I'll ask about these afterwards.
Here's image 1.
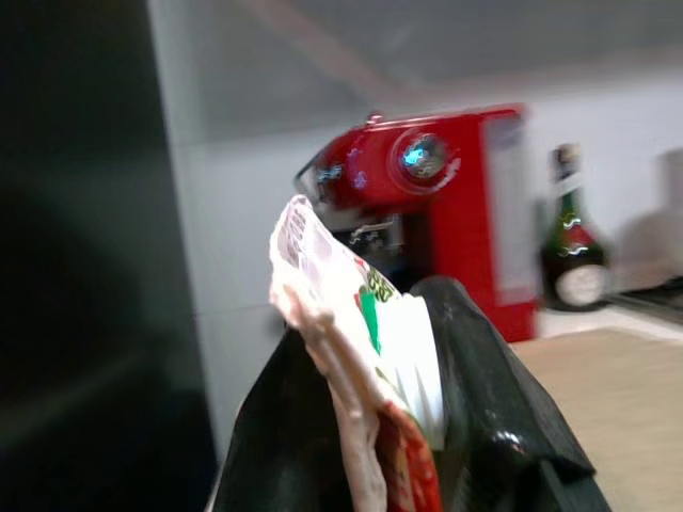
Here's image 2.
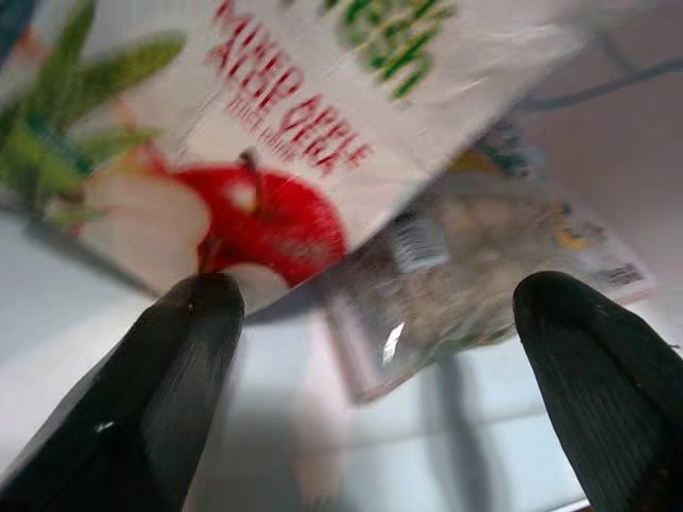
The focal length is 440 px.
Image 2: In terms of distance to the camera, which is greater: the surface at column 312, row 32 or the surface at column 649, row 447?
the surface at column 312, row 32

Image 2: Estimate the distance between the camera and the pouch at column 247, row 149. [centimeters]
roughly 8.7 cm

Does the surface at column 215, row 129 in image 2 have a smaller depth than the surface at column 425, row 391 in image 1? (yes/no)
no

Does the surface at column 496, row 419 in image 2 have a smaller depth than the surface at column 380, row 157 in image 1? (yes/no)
yes

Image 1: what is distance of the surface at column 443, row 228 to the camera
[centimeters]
roughly 46.8 cm

